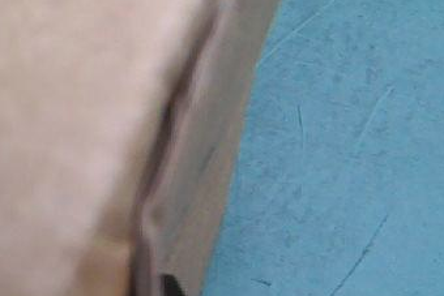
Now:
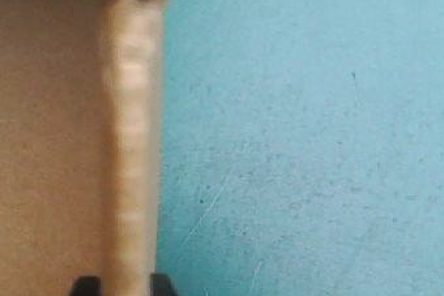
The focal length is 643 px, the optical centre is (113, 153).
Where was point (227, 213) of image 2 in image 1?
[360, 15]
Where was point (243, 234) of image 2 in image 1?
[378, 46]
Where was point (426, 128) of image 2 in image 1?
out of view
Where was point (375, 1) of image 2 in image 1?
out of view
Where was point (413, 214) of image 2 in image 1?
out of view
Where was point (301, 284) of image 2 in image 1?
out of view
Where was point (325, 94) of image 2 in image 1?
out of view
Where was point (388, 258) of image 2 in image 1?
out of view
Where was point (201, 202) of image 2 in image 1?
out of view
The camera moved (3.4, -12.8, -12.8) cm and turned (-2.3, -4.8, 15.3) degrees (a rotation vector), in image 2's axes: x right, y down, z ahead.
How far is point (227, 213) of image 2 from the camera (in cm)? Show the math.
In image 1: (360, 15)
Lens distortion: small
Corrected for the turn = (360, 15) rotated by (2.3, 4.8, -15.3) degrees = (375, -88)
Disparity in y = -88 - 213 = -301 px
Pixels from centre = -88 - 153 = -241 px
Depth = (focal length * move down - pixels from centre * move ahead) / disparity = (643 * (-12.8) - (-241) * (-12.8)) / (-301) = (-8230.4 - 3084.8) / (-301) = -11315.2 / (-301) = 37.6 cm
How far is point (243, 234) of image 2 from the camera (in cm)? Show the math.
In image 1: (378, 46)
Lens distortion: small
Corrected for the turn = (378, 46) rotated by (2.3, 4.8, -15.3) degrees = (402, -62)
Disparity in y = -62 - 234 = -296 px
Pixels from centre = -62 - 153 = -215 px
Depth = (focal length * move down - pixels from centre * move ahead) / disparity = (643 * (-12.8) - (-215) * (-12.8)) / (-296) = (-8230.4 - 2752) / (-296) = -10982.4 / (-296) = 37.1 cm
